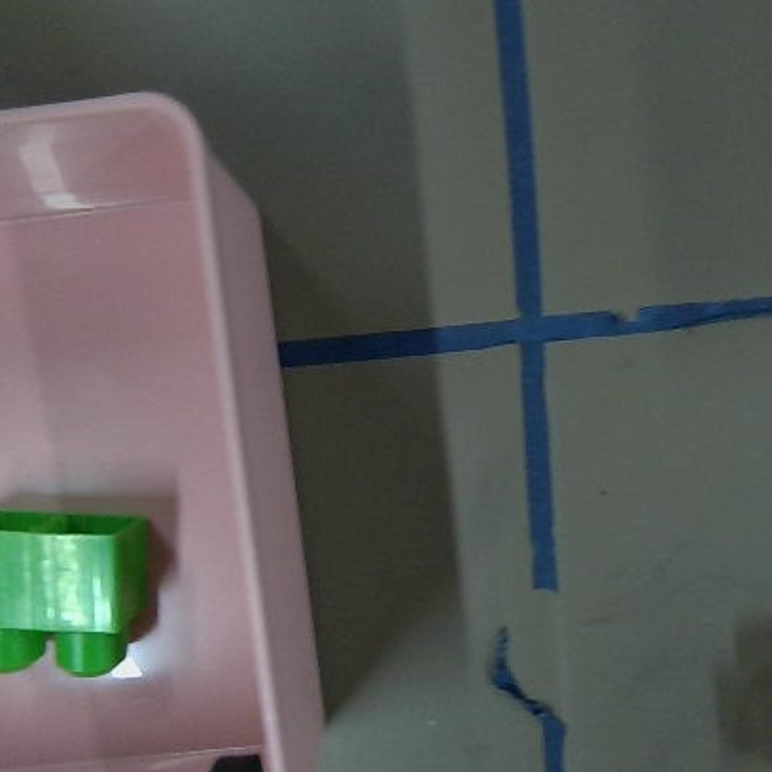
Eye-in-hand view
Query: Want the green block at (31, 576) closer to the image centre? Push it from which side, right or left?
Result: Left.
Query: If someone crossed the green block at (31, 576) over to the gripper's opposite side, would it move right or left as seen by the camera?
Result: Right.
